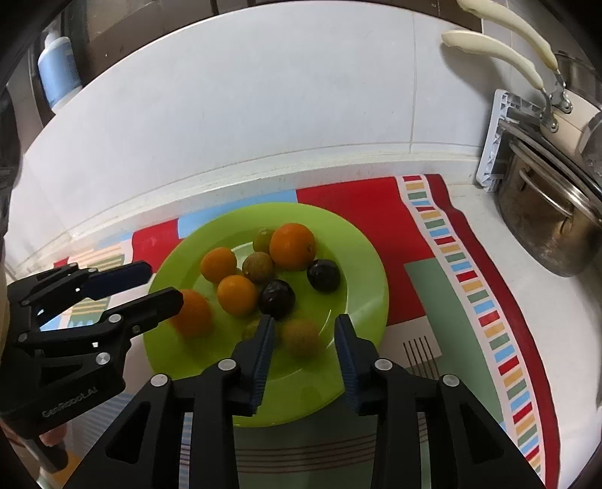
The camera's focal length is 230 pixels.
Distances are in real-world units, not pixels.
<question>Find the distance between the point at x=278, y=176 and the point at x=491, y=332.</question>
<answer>That's roughly 27.4 centimetres.</answer>
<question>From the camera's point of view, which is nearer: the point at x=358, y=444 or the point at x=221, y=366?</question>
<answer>The closer one is the point at x=221, y=366.</answer>
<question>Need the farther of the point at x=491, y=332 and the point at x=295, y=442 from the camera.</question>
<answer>The point at x=491, y=332 lies farther out.</answer>
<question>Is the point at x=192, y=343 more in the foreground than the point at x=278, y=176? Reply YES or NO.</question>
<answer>YES.</answer>
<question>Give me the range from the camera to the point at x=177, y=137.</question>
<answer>21.0 centimetres from the camera.</answer>
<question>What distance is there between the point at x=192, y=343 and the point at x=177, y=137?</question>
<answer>About 22.0 centimetres, straight-line.</answer>
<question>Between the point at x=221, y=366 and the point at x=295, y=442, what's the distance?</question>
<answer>10.0 centimetres</answer>
